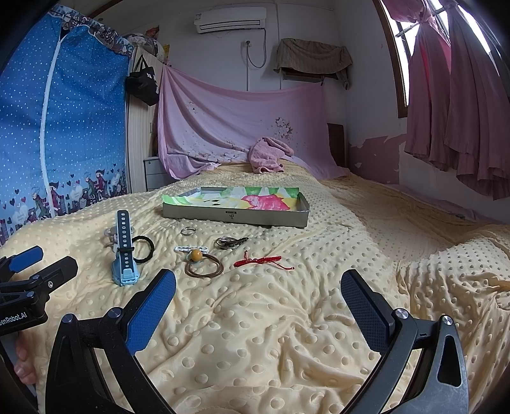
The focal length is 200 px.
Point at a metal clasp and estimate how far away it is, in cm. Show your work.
Pixel: (229, 242)
Endpoints: (214, 243), (243, 243)
Apparent size = 243 - 214 = 29 px
True size ≈ 5.0 cm
Distance = focal length * true size / apparent size = 200 * 5.0 / 29 = 34.5 cm
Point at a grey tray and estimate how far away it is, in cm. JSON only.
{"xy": [236, 217], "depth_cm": 41.3}
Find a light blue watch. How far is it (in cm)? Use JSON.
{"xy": [125, 264], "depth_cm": 21.0}
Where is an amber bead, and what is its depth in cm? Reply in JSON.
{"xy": [196, 255], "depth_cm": 27.4}
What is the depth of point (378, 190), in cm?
101.2
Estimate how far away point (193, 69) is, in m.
1.59
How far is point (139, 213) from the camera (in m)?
0.43
